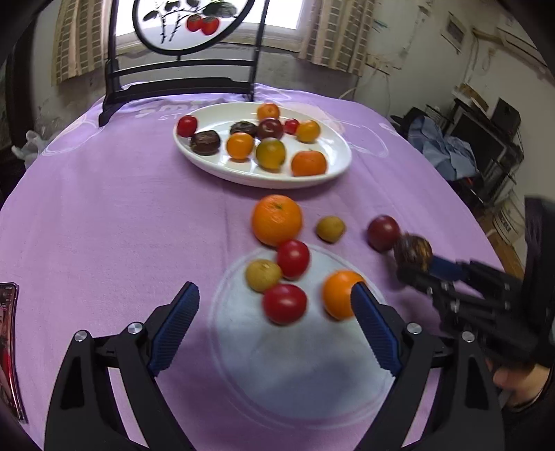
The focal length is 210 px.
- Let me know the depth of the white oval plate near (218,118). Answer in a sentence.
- The white oval plate near (218,118) appears at a camera distance of 324 mm.
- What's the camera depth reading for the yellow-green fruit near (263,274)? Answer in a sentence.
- Relative to the camera, the yellow-green fruit near (263,274) sits at a depth of 152 mm.
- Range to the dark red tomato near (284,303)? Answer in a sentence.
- The depth of the dark red tomato near (284,303) is 137 mm.
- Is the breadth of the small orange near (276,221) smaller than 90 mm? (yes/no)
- yes
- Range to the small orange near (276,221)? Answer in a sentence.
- From the lens, the small orange near (276,221) is about 172 mm away.
